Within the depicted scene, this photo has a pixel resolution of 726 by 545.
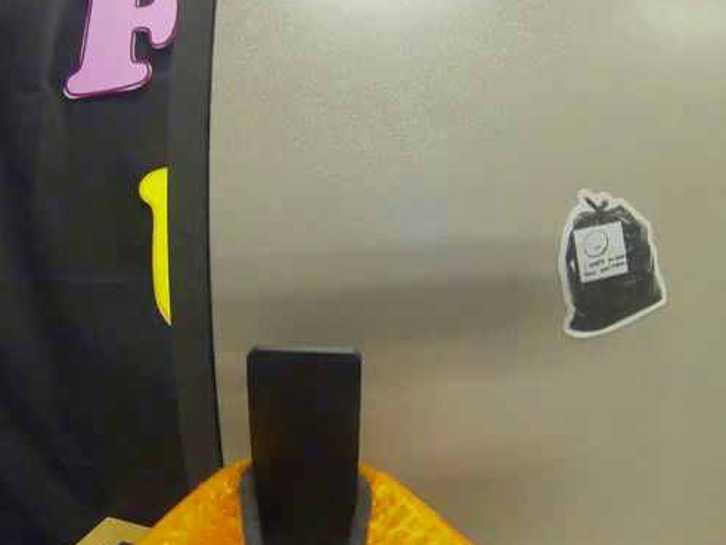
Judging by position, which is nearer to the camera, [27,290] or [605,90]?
[605,90]

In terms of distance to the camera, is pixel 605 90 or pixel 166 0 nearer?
pixel 605 90

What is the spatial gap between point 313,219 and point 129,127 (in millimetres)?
806

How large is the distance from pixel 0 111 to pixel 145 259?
0.511 metres

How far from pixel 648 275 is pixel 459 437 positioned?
0.319 feet

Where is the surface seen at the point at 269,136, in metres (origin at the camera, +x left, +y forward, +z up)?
(0.032, 0.157, 0.054)

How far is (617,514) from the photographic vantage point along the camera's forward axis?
0.526 feet

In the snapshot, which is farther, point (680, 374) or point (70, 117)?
point (70, 117)

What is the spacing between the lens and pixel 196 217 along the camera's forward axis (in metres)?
0.158

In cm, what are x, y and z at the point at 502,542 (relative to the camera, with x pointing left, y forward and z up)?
(-6.2, 16.2, -12.7)

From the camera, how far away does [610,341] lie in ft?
0.514

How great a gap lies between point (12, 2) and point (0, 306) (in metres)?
0.811

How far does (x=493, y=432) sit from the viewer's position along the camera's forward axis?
161 mm

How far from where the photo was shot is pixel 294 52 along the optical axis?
15.6cm

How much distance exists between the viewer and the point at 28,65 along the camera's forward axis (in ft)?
2.385

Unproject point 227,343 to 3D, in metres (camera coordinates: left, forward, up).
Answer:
(0.045, 0.154, -0.027)

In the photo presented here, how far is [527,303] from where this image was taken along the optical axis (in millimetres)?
157

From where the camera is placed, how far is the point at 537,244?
0.155 m

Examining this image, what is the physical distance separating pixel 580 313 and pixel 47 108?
3.282ft

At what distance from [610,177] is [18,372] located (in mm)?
1040

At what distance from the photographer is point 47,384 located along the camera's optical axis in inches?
30.74
